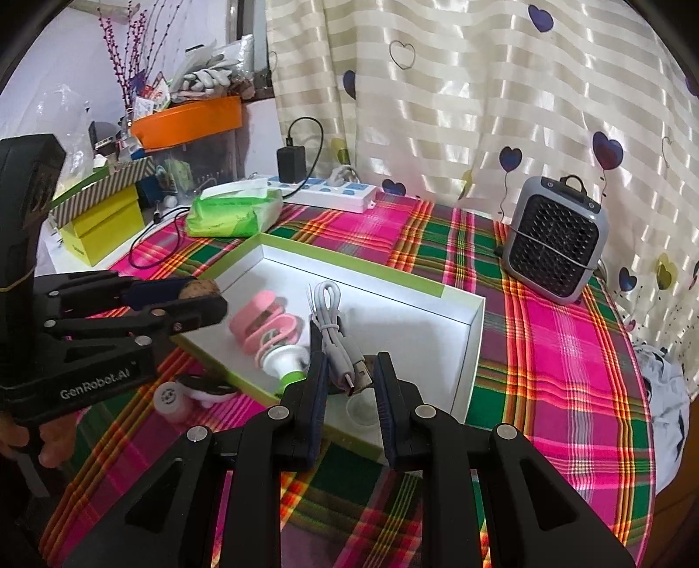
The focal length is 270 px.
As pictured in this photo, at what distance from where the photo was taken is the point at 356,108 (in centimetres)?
38.6

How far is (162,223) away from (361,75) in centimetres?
43.6

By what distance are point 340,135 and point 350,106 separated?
6.0 centimetres

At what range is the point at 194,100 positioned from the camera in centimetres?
34.0

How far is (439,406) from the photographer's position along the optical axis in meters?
0.171

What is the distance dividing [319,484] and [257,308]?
5.57 inches

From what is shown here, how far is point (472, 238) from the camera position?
0.366m

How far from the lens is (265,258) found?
30.2 cm

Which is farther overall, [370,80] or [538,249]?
[370,80]

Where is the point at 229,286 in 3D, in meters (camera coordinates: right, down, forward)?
(-0.124, -0.007, 0.263)

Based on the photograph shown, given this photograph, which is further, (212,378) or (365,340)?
(365,340)

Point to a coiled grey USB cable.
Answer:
(337, 332)

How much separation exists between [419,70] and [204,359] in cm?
46.7

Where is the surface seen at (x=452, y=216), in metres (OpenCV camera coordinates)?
(0.178, -0.130, 0.422)

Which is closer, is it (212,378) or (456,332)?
(212,378)

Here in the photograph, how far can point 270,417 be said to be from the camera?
7.5 cm

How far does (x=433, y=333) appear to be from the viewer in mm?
222

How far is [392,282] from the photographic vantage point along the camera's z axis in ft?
0.791
